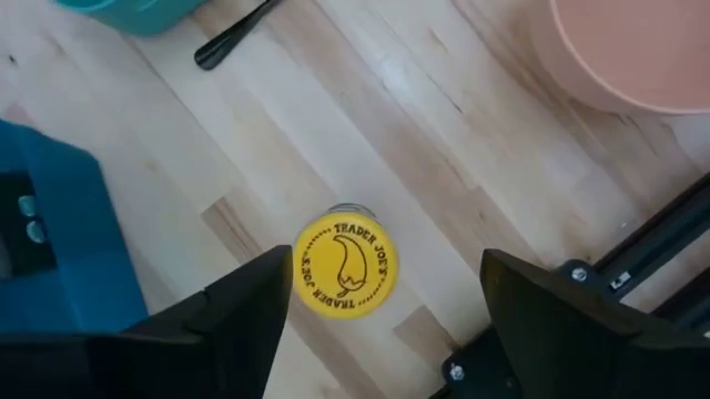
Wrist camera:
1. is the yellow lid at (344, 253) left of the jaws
Yes.
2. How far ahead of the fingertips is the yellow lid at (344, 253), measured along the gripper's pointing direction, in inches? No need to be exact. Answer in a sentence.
Counting only the direction the gripper points, the yellow lid at (344, 253) is ahead of the jaw tips by 2 in.
